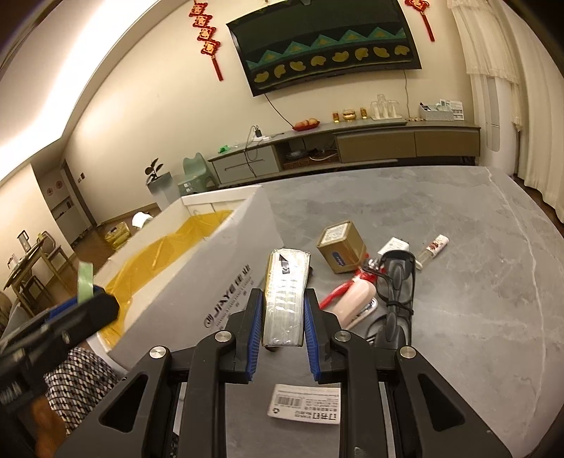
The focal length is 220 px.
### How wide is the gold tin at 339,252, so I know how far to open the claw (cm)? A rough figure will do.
6 cm

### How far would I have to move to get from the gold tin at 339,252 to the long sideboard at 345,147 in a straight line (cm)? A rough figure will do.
136 cm

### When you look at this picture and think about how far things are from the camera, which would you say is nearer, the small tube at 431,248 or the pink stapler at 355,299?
the pink stapler

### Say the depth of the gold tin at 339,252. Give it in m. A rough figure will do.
0.28 m

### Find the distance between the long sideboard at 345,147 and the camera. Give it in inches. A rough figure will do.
55 in

